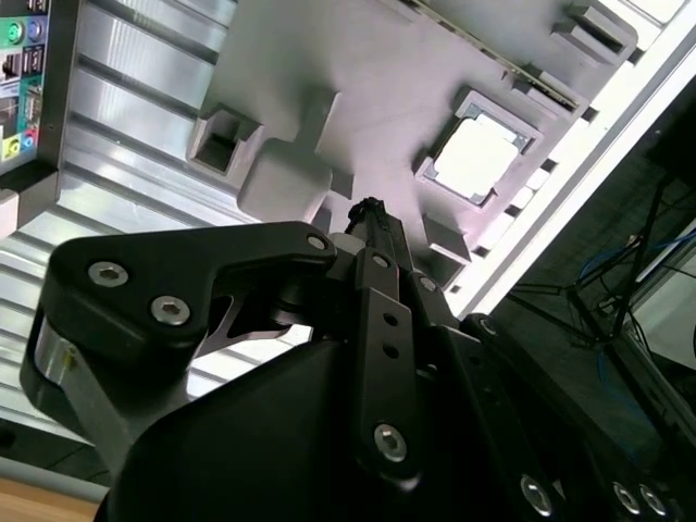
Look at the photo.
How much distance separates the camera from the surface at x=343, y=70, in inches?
10.5
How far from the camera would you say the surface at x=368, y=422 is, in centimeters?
6.7
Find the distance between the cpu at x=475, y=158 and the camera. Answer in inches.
10.9
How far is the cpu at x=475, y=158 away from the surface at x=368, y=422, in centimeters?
24.1
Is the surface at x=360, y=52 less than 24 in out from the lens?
yes
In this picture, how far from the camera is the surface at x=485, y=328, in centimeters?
11.9
